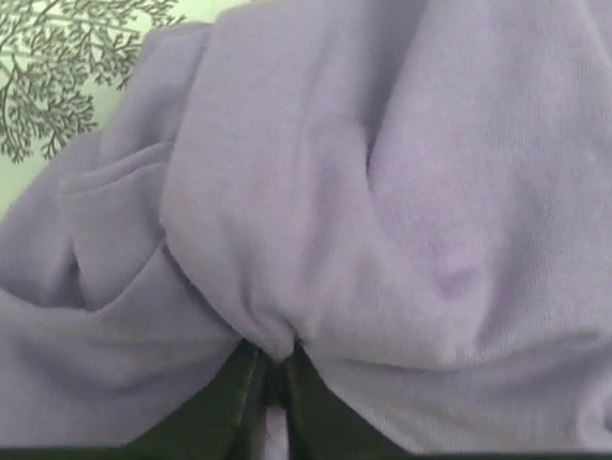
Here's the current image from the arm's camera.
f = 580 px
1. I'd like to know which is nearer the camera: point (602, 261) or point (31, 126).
point (602, 261)
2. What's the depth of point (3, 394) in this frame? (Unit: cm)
about 13.7 centimetres
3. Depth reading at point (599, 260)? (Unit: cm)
about 12.3 centimetres
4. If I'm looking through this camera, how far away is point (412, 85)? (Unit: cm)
about 12.5 centimetres
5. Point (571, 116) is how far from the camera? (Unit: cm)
about 12.5 centimetres
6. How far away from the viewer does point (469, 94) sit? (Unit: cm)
about 12.5 centimetres
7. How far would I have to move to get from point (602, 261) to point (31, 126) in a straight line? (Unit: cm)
about 13.7 centimetres
